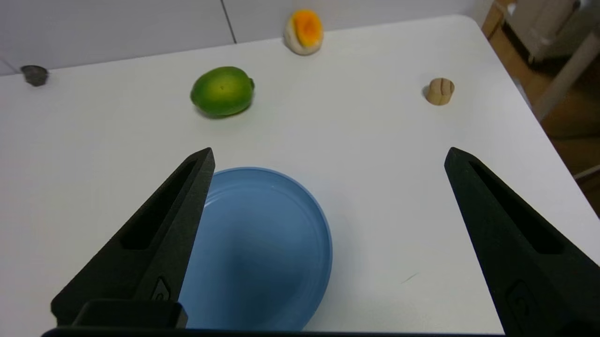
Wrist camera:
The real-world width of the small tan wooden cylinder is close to 3.0 cm.
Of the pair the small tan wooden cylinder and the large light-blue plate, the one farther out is the small tan wooden cylinder.
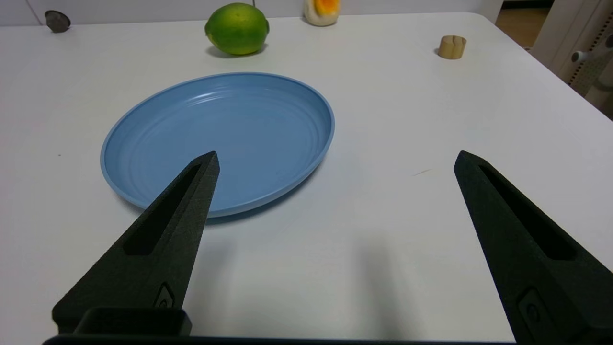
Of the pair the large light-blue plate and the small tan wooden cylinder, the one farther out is the small tan wooden cylinder.
